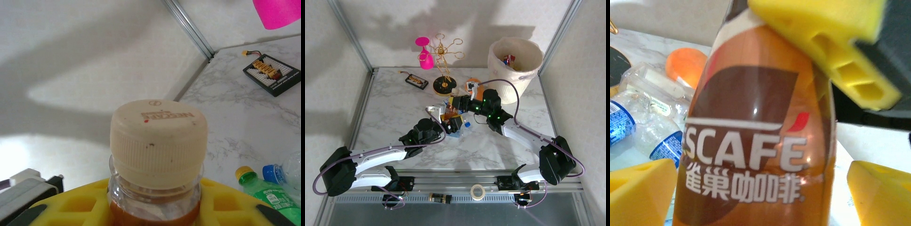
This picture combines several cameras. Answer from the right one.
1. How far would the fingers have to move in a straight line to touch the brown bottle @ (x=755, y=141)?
About 4.4 cm
